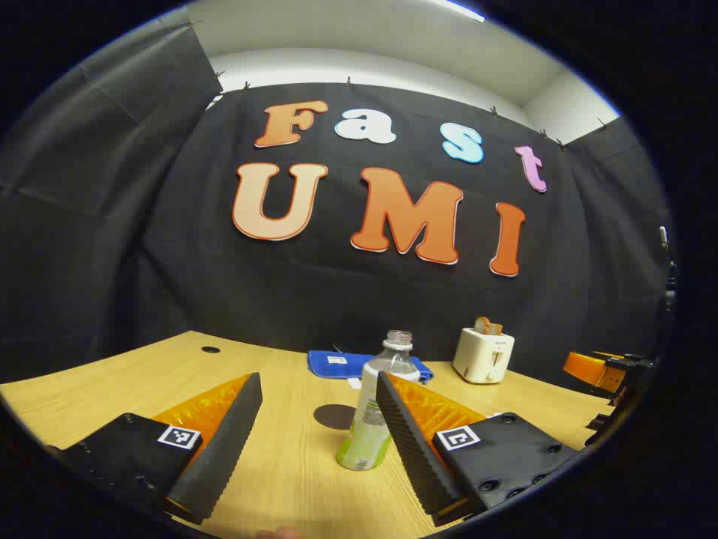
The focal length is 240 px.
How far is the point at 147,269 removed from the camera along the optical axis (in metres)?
0.596

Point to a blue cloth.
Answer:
(348, 365)

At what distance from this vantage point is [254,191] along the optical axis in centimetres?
69.3

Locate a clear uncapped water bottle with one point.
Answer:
(372, 410)

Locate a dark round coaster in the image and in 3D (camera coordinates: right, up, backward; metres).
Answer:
(333, 416), at (-0.032, -0.285, -0.336)

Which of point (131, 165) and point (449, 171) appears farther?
point (449, 171)

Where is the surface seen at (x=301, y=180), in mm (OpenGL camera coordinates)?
(-178, 333, -721)

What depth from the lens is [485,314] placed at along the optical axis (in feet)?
2.355

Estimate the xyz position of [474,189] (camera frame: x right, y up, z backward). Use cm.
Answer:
(45.2, 34.1, -79.1)

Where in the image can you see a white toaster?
[483,353]

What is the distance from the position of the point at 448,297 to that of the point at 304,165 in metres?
0.687

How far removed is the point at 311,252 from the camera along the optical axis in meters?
0.704

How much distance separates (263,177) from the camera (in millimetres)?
702

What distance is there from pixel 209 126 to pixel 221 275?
2.502ft

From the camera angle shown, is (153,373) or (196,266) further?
(196,266)

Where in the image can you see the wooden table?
(281, 479)

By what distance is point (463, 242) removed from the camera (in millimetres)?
751

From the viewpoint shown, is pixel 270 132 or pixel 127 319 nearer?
pixel 127 319

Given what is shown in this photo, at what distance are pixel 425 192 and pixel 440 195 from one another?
2.14 inches

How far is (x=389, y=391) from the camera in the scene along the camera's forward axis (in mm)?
118

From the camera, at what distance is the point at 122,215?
465 millimetres

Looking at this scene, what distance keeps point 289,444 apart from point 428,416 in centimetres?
26.3
